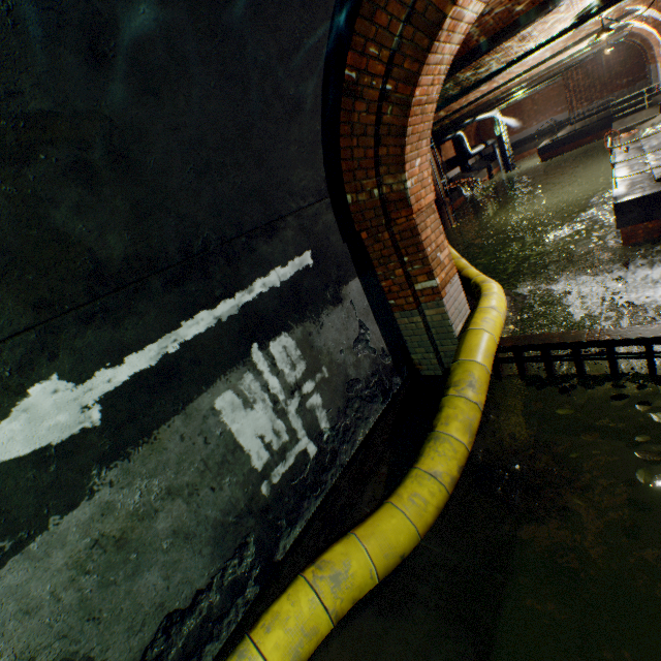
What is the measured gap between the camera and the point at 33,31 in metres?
1.39

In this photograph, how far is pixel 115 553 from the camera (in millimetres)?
2006

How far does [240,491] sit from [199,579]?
61 centimetres

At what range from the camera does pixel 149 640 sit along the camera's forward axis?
2094 mm

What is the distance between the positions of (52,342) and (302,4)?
278cm

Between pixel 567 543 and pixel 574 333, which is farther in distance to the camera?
pixel 574 333

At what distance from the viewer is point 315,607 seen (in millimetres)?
2371

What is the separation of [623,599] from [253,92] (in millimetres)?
4412

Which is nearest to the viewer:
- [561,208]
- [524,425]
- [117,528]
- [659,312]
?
[117,528]

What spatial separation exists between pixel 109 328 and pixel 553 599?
142 inches

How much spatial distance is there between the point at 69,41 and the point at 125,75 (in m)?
0.26

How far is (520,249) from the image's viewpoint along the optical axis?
79.4 ft

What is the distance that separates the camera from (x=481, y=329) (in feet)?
13.1

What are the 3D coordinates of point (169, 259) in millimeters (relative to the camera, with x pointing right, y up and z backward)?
(-1112, 490, -2289)

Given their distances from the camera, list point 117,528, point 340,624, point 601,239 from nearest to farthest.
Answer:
point 117,528, point 340,624, point 601,239

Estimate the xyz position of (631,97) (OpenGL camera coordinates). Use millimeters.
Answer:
(23030, 17815, -25281)

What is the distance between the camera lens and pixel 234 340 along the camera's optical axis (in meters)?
2.70

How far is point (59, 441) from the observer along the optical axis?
1849 mm

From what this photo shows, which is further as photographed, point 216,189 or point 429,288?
point 429,288

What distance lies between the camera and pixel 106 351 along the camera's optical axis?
2025mm

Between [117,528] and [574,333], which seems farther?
[574,333]

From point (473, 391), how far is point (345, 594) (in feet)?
7.22

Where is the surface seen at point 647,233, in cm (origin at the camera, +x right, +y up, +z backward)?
(810, 247, -846)
